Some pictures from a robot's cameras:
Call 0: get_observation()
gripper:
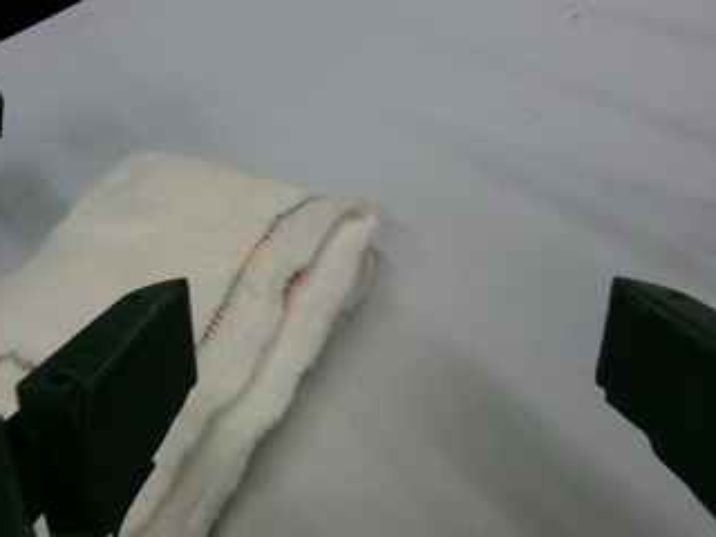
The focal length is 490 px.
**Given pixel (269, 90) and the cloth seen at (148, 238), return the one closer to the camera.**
cloth seen at (148, 238)

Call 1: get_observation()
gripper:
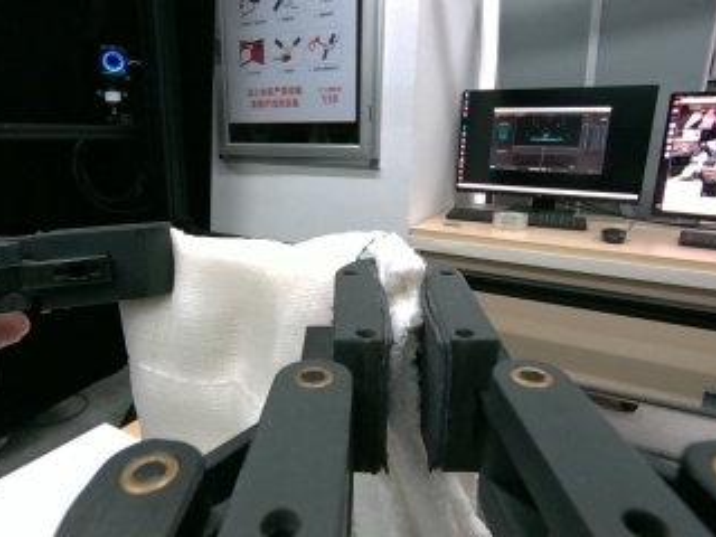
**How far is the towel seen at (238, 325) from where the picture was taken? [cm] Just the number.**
16.4

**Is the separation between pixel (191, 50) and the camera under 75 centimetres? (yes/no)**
No.

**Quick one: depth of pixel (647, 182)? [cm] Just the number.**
151.0

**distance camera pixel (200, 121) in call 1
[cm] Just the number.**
151.1

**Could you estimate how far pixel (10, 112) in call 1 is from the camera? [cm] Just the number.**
124.9

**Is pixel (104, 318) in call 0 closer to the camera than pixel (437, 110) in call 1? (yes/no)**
Yes.

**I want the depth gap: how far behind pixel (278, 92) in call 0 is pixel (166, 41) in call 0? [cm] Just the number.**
6.1

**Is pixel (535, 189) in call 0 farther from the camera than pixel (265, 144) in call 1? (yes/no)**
No.

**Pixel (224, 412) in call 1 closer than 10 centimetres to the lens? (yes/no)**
No.

